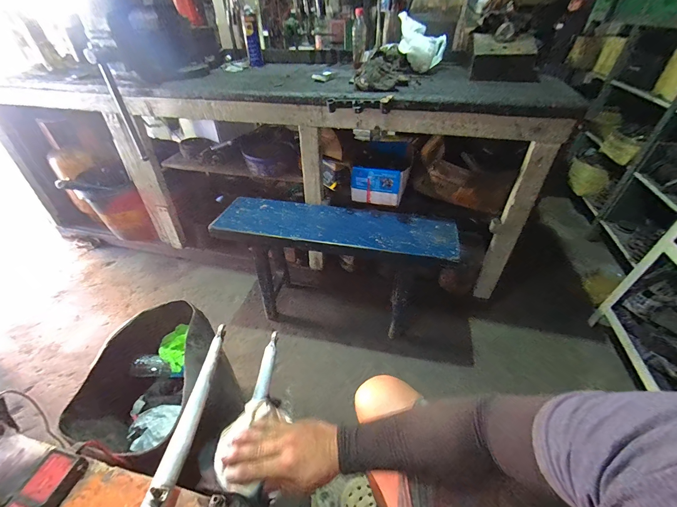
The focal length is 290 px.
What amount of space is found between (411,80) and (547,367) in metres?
1.159

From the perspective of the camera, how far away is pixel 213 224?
40.57 inches

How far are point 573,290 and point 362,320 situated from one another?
3.034ft

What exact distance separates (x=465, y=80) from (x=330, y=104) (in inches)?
18.78

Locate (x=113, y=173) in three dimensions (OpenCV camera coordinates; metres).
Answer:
(-1.101, -0.391, 1.439)

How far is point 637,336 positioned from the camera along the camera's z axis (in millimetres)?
1002

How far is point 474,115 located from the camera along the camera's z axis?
85.2 cm

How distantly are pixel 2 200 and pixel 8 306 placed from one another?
81.3cm

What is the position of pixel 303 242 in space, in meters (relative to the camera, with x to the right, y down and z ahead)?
(-0.116, -0.037, 0.970)

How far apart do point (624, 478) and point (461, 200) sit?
3.168ft

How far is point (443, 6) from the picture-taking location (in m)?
1.281

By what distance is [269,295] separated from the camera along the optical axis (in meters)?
1.181

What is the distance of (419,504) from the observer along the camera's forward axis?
18.02 inches

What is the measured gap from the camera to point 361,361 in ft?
3.649

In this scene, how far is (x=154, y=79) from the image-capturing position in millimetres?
1045

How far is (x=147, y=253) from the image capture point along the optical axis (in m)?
1.592

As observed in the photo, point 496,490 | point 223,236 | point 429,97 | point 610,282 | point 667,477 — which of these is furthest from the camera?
point 610,282

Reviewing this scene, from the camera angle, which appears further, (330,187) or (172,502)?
(330,187)

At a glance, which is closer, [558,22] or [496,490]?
[496,490]

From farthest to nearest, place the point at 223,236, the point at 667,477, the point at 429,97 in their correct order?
the point at 223,236 → the point at 429,97 → the point at 667,477

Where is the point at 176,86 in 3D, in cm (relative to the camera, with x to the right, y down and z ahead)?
(-57.0, -59.0, 103.7)

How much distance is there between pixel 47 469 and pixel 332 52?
5.195 feet

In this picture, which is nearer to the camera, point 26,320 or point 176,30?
point 176,30
